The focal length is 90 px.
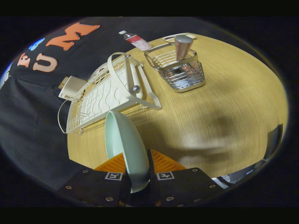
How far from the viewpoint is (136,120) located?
10.37 inches

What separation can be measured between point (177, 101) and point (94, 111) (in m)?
0.372

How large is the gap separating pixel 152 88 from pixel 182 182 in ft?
0.806

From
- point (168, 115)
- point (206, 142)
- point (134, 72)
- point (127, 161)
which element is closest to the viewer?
point (127, 161)

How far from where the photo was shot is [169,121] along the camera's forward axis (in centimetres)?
21.5

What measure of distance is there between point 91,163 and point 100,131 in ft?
0.496

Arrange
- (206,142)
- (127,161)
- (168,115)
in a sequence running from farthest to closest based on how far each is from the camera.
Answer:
(168,115) → (206,142) → (127,161)

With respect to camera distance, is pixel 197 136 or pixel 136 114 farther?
pixel 136 114

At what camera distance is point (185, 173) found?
7.1cm

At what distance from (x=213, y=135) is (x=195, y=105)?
73 millimetres

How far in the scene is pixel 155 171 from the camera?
0.268 feet

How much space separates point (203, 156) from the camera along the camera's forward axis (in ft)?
0.499

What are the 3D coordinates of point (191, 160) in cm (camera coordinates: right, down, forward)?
(8.8, 9.3, 16.2)

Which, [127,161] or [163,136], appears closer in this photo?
[127,161]

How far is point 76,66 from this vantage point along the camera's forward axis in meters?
0.592

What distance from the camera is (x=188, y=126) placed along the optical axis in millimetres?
190

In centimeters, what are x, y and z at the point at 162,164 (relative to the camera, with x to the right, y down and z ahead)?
(1.7, 5.9, 9.6)

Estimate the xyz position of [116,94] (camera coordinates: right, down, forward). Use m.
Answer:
(-0.124, -0.070, 0.350)

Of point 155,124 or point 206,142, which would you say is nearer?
point 206,142

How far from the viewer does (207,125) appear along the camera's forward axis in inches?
6.62

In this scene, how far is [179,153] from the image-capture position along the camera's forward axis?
18.0 centimetres

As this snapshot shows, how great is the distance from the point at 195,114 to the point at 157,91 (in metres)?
0.119

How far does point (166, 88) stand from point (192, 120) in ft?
0.352
